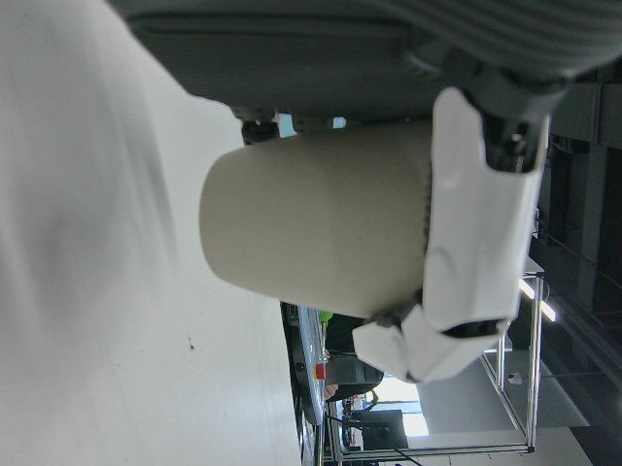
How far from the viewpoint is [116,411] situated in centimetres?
20.1

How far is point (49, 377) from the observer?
16.0cm

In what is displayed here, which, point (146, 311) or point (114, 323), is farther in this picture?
point (146, 311)

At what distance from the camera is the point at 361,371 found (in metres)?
1.162

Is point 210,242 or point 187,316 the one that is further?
point 187,316

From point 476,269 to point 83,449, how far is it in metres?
0.170

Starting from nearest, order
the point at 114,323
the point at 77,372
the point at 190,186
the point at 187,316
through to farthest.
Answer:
1. the point at 77,372
2. the point at 114,323
3. the point at 187,316
4. the point at 190,186

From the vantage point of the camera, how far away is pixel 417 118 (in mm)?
113

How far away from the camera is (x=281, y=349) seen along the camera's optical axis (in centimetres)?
61.0

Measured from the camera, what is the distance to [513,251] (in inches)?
3.26

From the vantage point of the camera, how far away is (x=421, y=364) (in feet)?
0.352

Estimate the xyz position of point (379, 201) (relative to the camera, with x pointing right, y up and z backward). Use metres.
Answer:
(0.017, 0.007, -0.112)

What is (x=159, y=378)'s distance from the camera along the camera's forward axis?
246mm

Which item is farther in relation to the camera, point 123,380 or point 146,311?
point 146,311

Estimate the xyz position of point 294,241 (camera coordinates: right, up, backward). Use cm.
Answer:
(-0.5, -0.3, -12.5)

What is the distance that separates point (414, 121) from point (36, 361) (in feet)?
0.482

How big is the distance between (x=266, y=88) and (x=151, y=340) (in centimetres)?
18.9

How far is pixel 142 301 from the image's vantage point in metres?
0.233

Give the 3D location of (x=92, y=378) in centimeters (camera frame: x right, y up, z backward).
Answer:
(-9.1, -6.1, -18.6)

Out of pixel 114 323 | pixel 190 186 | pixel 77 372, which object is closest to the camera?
pixel 77 372

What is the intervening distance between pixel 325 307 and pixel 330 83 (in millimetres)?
67

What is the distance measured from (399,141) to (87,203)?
0.464 ft

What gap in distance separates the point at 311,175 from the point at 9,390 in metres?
0.117
